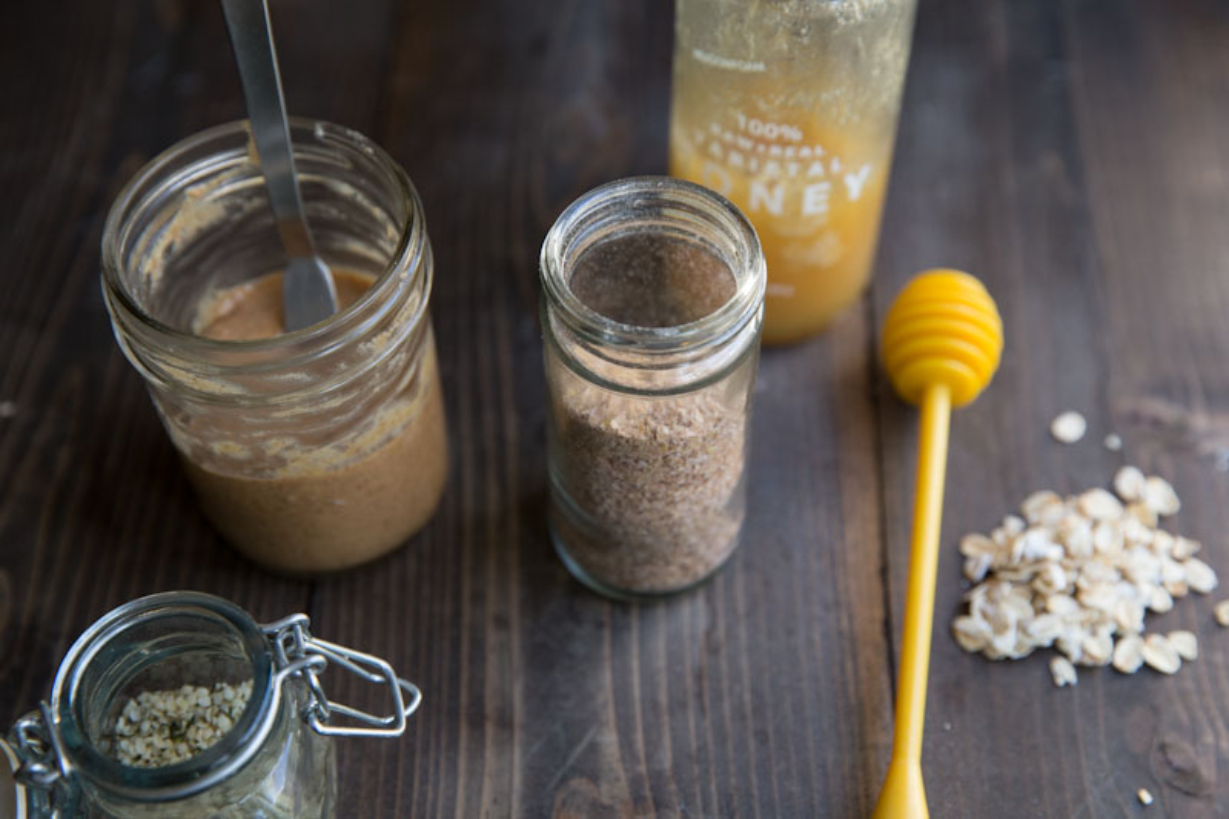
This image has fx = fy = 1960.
### gripper aperture needed for the jar rim at pixel x=283, y=341?
About 74 mm

### Judging by the image, how wide do you think the brown ground powder in jar at pixel x=650, y=437 is?
About 44 mm

